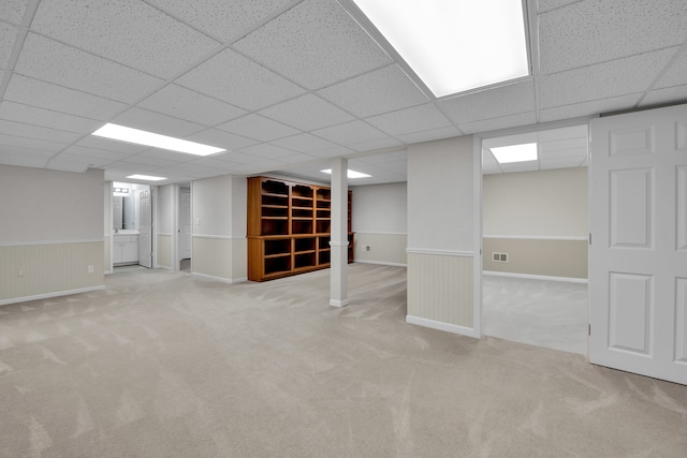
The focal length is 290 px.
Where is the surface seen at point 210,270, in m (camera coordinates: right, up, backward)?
(-2.89, -0.91, -6.42)

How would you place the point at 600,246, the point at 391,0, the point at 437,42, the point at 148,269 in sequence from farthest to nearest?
the point at 148,269, the point at 600,246, the point at 437,42, the point at 391,0

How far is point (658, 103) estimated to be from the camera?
2316mm

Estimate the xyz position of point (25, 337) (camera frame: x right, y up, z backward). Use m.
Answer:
(-3.32, -1.13, -3.08)

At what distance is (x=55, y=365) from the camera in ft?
8.14

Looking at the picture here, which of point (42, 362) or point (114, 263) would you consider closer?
point (42, 362)

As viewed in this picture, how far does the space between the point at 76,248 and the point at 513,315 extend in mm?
7078

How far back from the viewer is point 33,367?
2.44 meters

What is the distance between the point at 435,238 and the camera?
11.3 feet

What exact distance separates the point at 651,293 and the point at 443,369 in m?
1.73

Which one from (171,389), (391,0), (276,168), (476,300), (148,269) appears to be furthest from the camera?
(148,269)

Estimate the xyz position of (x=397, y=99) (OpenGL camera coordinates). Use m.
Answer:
(0.42, 1.01, -2.28)

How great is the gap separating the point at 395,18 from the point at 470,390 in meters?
2.39

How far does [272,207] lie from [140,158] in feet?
8.91

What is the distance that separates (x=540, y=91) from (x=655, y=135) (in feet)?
3.49

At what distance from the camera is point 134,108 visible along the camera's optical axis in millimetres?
2426

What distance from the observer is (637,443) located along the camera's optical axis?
5.35ft

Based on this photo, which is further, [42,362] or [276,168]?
[276,168]

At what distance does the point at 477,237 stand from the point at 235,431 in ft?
9.11

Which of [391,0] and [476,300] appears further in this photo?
[476,300]

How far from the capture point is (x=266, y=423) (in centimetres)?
179

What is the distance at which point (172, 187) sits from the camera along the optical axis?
746 centimetres

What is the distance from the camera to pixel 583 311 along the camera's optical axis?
157 inches
